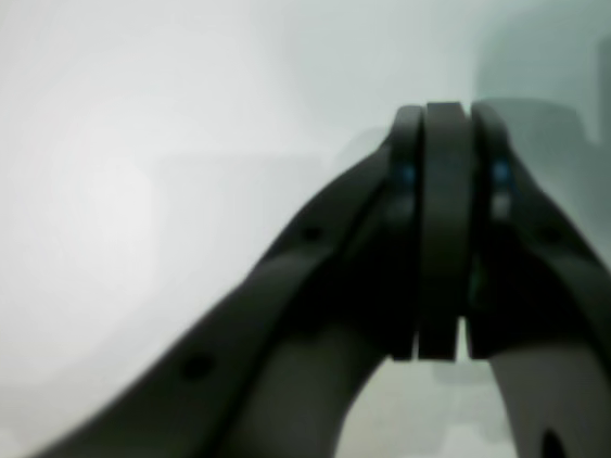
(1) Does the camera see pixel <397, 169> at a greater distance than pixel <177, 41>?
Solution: no
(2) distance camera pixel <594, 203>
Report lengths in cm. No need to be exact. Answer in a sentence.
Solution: Relative to the camera, pixel <594, 203> sits at a depth of 16 centimeters.
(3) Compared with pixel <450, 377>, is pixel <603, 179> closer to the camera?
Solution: yes
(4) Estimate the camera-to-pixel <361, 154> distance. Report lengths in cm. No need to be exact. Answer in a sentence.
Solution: Seen from the camera, pixel <361, 154> lies at a depth of 17 centimeters.
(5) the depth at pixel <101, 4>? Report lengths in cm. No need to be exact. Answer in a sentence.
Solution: Along the camera's viewing axis, pixel <101, 4> is 17 centimeters out.
